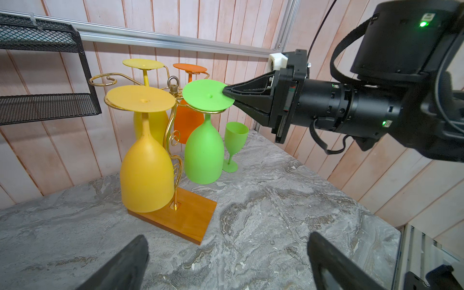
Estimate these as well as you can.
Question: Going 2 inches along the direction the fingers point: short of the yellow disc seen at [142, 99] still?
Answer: Yes.

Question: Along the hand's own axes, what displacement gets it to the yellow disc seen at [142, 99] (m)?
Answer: 0.105 metres to the left; 0.048 metres up; 0.143 metres forward.

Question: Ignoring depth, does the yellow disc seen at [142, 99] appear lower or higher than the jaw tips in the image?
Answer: Higher.

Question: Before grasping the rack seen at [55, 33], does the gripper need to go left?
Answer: Yes.

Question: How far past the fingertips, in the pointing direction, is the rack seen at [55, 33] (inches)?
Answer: Approximately 8.9 inches.

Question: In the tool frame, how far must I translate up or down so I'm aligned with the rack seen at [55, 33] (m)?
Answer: 0.122 metres up.

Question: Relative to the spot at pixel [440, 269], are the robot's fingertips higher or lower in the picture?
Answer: Higher.

